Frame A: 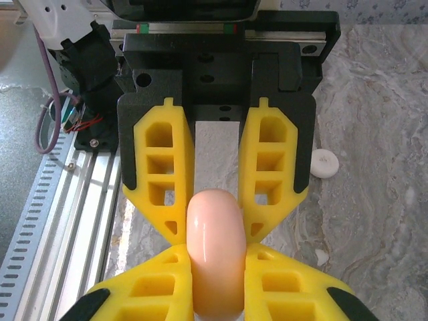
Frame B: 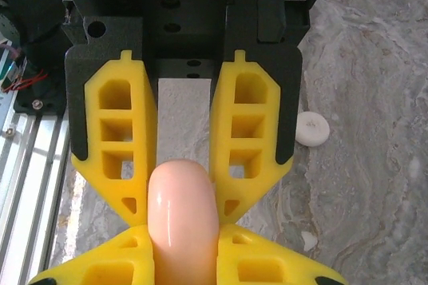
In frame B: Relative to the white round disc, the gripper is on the left.
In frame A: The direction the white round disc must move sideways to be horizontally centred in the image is left.
